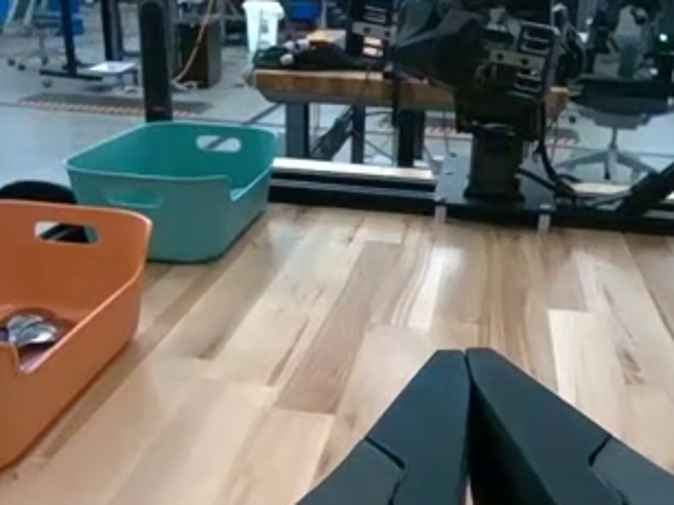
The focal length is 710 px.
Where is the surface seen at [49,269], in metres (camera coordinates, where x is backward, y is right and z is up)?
(-0.515, -0.199, -0.012)

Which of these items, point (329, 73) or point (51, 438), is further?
point (329, 73)

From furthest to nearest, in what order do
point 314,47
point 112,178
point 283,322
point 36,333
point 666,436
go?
point 314,47 → point 112,178 → point 283,322 → point 36,333 → point 666,436

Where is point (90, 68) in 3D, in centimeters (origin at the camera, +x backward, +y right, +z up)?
(-538.6, -178.6, 134.6)

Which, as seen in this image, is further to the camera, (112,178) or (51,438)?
(112,178)

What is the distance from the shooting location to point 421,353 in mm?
479

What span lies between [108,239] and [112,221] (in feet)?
0.04

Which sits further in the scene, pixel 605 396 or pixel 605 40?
pixel 605 40

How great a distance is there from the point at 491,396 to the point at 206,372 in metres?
0.39

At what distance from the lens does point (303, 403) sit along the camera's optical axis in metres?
0.42

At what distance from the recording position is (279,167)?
33.06 inches

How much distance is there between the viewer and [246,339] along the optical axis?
49.5cm

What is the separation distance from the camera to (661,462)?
1.209ft

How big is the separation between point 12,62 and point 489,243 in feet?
18.49

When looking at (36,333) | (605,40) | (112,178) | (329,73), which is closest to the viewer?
(36,333)

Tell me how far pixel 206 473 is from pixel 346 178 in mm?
502

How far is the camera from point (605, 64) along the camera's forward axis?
6.697 feet

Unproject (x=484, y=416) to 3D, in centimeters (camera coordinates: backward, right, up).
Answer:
(-8.3, 1.8, -2.0)

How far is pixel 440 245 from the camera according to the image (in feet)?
2.19

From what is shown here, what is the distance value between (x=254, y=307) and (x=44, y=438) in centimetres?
18.7

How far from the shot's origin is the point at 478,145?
2.361 feet

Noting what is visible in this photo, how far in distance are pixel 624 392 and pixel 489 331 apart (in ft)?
0.36

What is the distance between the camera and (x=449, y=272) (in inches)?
24.01
